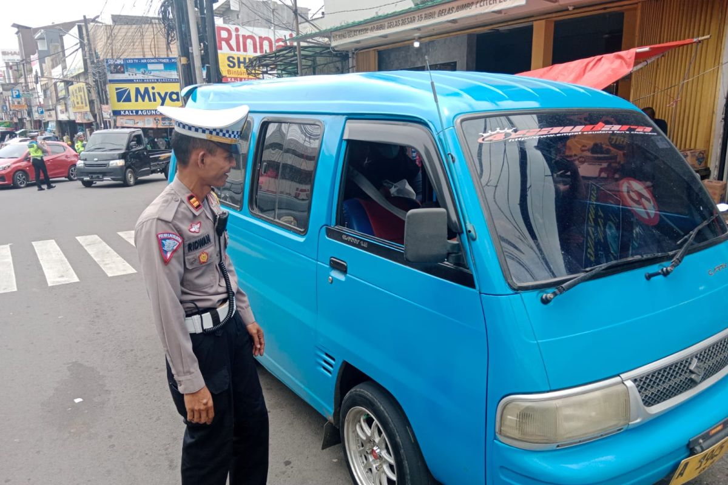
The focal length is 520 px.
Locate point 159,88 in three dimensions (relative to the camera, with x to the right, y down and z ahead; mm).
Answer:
(-12426, -9398, 31438)

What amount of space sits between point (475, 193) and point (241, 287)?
88.9 inches

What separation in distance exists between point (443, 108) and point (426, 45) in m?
10.9

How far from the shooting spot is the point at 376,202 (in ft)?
9.50

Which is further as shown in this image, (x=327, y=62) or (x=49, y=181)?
(x=49, y=181)

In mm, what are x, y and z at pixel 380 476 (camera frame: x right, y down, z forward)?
(85, 1191, 2623)

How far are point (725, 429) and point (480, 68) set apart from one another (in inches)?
465

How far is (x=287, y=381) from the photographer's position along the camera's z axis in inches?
133

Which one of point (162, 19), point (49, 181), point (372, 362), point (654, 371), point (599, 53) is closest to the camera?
point (654, 371)

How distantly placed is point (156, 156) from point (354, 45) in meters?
10.1

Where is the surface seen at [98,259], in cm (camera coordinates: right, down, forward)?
(-426, 27, 830)

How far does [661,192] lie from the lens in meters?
2.53

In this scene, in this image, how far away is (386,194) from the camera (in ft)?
10.1

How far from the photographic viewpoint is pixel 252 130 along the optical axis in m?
3.56

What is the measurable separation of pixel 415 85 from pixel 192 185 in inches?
44.0

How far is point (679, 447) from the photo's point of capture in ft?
6.55

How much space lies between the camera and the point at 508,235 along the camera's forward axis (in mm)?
2006

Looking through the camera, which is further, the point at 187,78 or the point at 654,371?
the point at 187,78

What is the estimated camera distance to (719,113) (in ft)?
22.3

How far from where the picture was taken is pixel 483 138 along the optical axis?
7.14 feet

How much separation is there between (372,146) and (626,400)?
1868 millimetres

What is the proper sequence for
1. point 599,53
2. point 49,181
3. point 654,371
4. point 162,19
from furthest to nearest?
point 49,181 > point 162,19 > point 599,53 > point 654,371

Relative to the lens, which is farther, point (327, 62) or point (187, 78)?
point (327, 62)
